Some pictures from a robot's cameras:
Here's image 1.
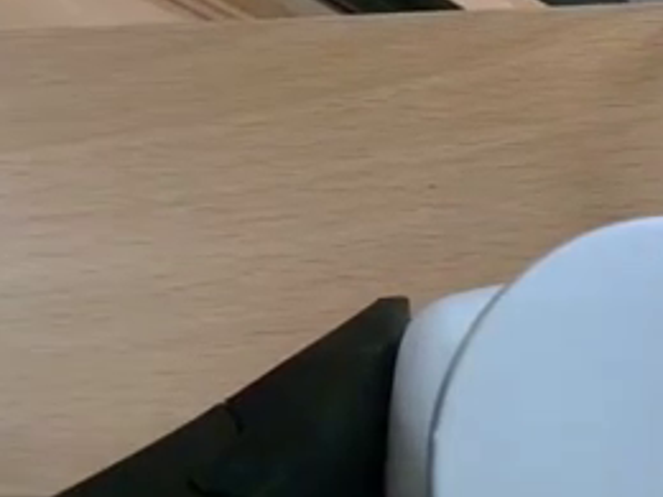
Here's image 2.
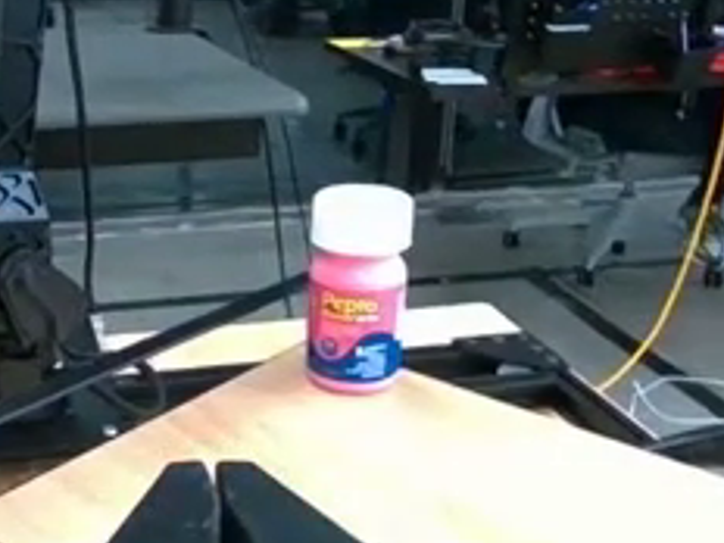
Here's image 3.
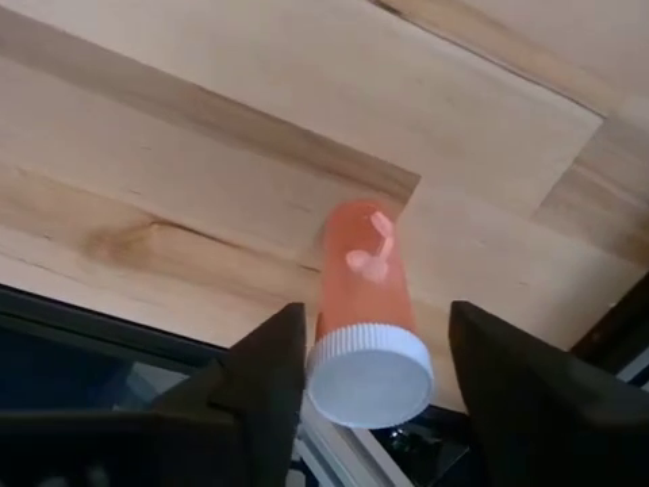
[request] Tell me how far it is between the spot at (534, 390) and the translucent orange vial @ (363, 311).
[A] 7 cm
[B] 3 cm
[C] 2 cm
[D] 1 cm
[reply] [B]
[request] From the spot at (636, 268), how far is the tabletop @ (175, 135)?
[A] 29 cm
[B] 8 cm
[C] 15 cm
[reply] [C]
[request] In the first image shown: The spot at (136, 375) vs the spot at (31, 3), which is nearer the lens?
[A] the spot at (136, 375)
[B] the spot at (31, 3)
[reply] [A]
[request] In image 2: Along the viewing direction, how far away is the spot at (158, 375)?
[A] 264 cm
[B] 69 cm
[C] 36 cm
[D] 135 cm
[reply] [B]
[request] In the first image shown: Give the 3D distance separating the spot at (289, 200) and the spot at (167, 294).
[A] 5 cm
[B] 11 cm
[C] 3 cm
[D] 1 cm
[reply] [C]
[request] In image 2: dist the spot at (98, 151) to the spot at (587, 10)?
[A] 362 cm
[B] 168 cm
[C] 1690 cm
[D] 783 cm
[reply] [B]
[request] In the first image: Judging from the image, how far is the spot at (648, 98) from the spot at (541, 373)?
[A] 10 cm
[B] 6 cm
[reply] [A]
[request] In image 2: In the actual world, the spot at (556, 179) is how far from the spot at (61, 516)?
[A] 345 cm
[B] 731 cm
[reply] [A]
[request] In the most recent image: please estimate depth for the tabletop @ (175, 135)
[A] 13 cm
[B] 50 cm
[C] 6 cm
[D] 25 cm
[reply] [A]
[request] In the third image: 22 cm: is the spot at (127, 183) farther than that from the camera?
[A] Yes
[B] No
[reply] [B]
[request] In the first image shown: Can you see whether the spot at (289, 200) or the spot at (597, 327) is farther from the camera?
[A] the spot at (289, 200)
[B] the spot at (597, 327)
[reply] [A]
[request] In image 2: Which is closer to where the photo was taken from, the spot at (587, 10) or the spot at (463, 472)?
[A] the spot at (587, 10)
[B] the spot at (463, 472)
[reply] [B]
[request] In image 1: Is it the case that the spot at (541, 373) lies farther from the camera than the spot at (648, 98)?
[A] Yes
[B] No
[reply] [B]
